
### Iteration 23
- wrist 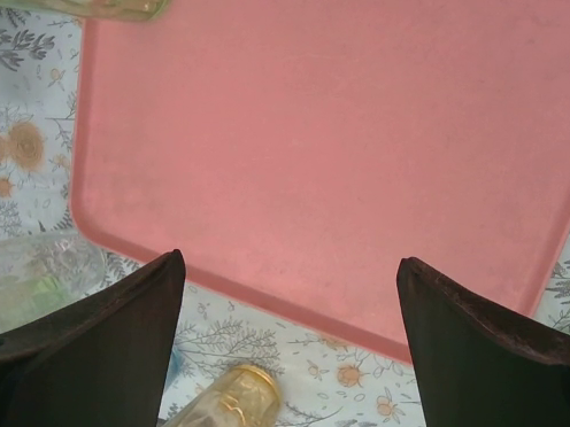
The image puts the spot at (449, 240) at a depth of 31.0 cm.

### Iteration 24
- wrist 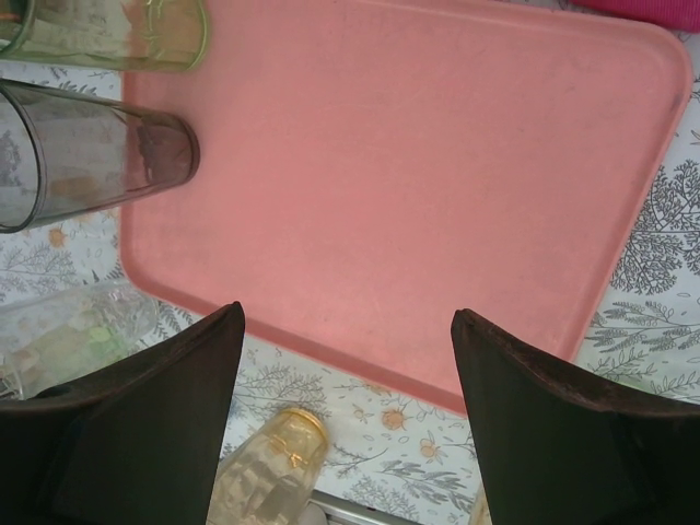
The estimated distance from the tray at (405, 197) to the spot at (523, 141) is 8.3 cm.
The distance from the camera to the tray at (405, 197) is 30.1 cm.

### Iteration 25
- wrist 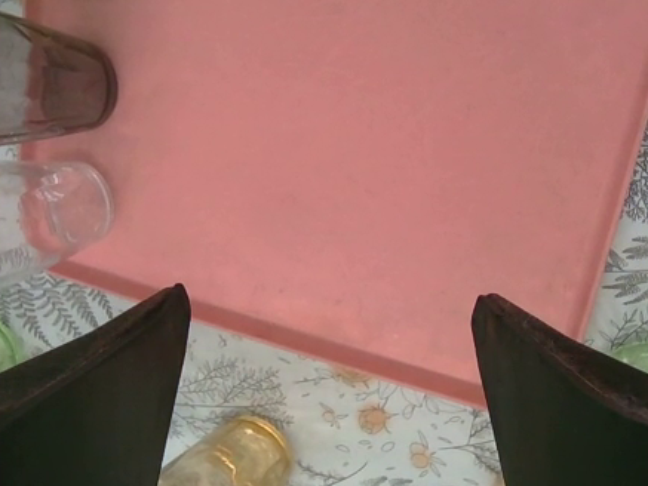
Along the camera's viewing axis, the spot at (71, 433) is 8.7 cm out.
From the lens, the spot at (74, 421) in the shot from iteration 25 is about 8.7 cm away.
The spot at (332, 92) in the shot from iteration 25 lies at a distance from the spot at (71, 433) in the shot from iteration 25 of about 27.5 cm.
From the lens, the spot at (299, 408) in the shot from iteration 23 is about 38.8 cm away.
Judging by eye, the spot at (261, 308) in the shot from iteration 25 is 38.0 cm from the camera.
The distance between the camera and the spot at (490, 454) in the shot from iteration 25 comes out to 35.2 cm.
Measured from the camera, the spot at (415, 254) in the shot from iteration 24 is 30.9 cm away.
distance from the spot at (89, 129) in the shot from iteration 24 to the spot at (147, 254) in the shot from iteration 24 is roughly 16.6 cm
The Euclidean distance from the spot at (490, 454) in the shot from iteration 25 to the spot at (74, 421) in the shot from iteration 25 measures 31.5 cm.
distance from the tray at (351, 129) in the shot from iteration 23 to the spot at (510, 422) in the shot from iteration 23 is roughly 26.1 cm
